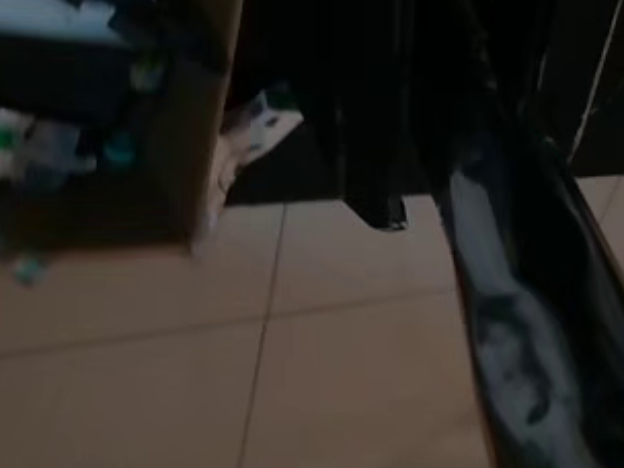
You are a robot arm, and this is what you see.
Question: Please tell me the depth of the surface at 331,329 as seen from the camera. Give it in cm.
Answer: 99.8 cm

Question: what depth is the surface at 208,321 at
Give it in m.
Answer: 0.911 m

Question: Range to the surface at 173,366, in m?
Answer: 0.924 m

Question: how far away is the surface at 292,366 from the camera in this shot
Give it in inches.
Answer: 39.5 in

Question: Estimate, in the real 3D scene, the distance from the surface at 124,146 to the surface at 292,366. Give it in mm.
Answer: 413 mm

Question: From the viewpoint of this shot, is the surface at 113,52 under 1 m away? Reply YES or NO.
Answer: YES

